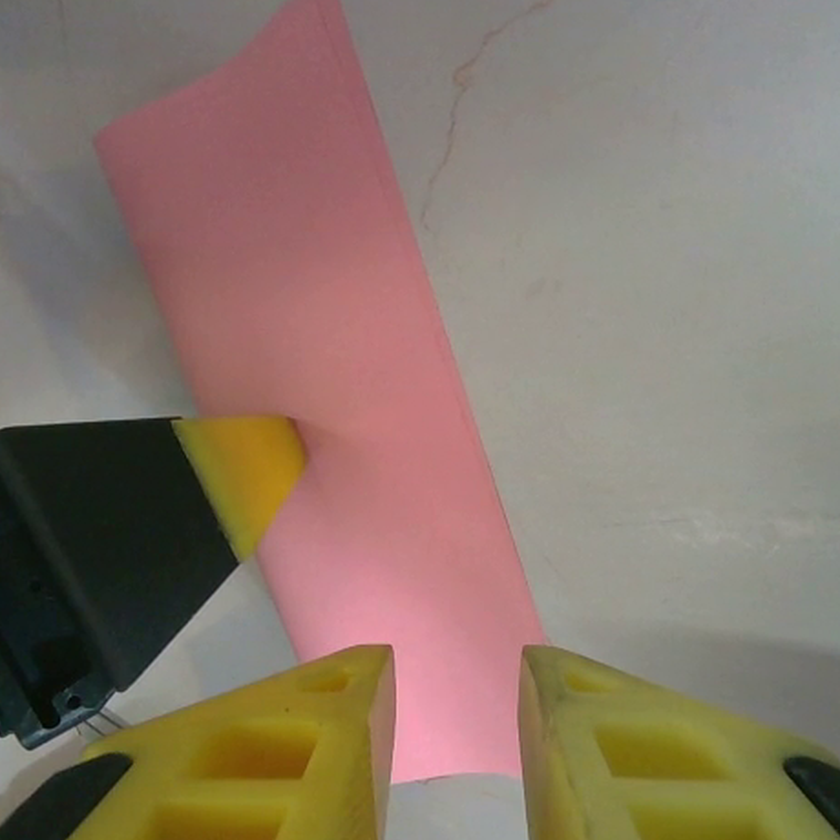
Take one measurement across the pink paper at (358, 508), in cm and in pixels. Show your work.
True size ~ 21.0 cm
Opposite edges: (217, 71), (444, 775)
Size in the image = sqrt((444 - 217)**2 + (775 - 71)**2) = 740 px
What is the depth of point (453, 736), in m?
0.21
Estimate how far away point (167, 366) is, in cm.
25.6
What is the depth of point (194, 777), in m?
0.06
